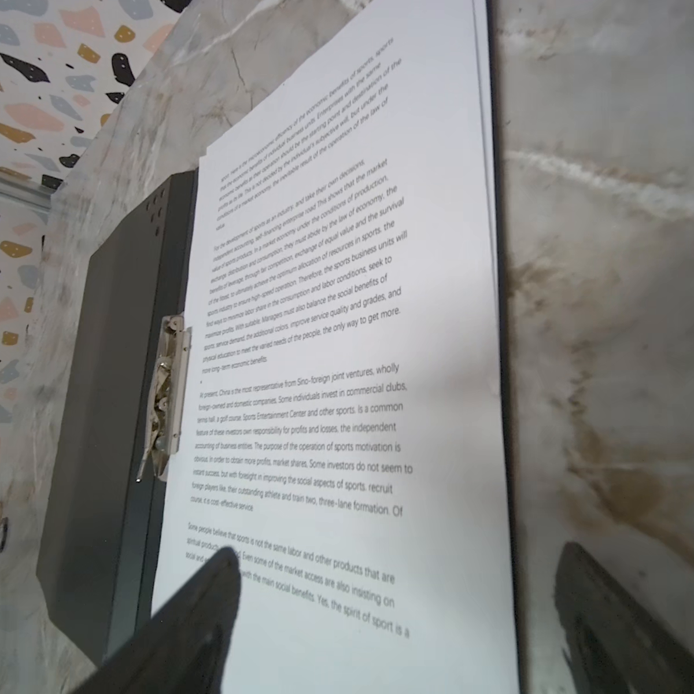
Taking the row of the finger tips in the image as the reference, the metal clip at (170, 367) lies above it.
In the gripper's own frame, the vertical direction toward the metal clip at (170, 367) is down.
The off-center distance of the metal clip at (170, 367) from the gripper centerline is 14.7 cm to the left.
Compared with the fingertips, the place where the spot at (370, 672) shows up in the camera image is lower.
